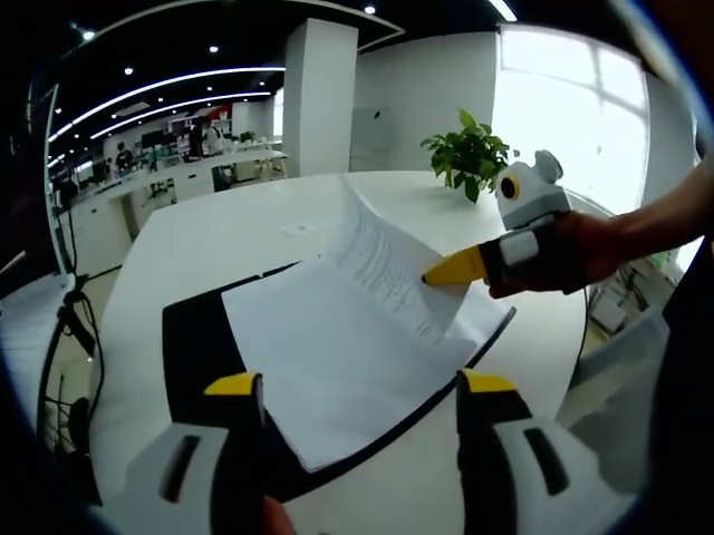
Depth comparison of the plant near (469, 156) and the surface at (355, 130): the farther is the surface at (355, 130).
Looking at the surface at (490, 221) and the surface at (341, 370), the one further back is the surface at (490, 221).
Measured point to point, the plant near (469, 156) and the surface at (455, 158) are 2.2 inches apart.
